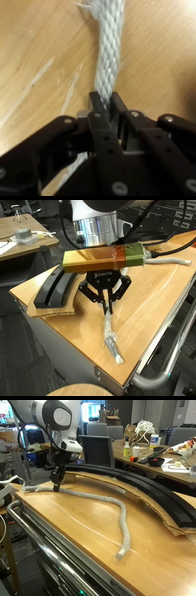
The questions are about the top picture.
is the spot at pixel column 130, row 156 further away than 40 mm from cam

yes

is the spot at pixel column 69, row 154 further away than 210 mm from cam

no

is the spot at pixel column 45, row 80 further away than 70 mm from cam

yes

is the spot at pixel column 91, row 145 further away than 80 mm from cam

yes

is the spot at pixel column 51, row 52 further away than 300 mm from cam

no

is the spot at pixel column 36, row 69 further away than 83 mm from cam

yes

